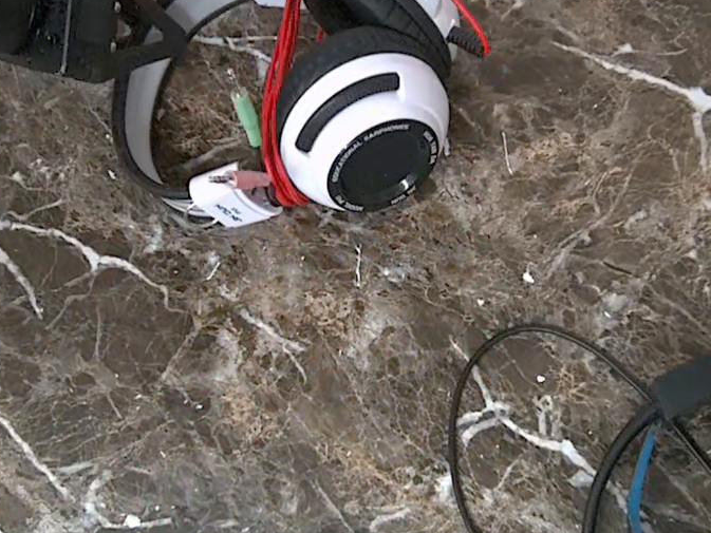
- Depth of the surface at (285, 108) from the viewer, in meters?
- Approx. 0.381 meters
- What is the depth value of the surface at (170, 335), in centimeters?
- Approx. 45.5 centimeters
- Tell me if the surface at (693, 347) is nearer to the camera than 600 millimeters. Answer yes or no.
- Yes
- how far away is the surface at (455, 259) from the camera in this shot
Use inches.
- Approx. 16.7 inches
